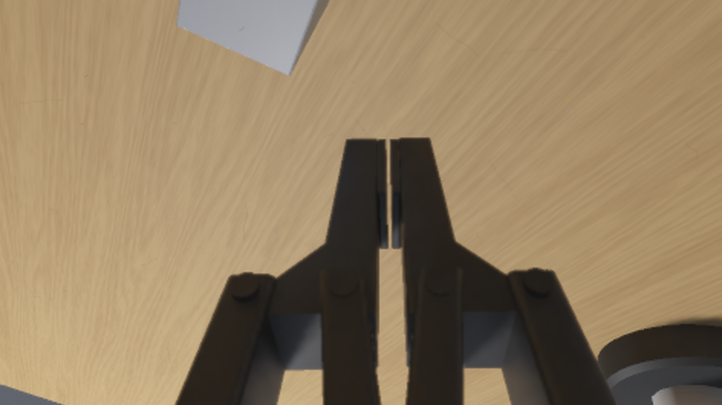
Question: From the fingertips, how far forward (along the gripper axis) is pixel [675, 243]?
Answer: 54 mm

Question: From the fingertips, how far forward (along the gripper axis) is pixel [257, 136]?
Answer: 80 mm

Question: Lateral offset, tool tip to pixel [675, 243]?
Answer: Right: 128 mm

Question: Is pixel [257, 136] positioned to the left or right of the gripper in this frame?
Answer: Left

